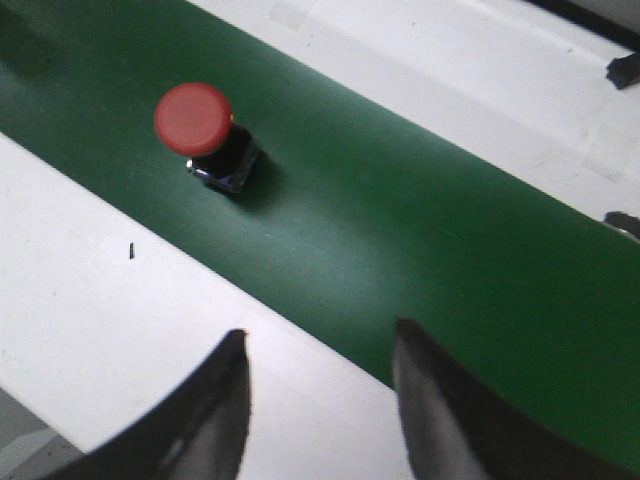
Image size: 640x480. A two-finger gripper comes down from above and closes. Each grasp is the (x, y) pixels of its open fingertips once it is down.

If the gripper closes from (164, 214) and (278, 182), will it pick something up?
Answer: No

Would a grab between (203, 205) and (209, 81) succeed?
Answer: Yes

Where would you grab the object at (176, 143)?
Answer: [[163, 173], [254, 110]]

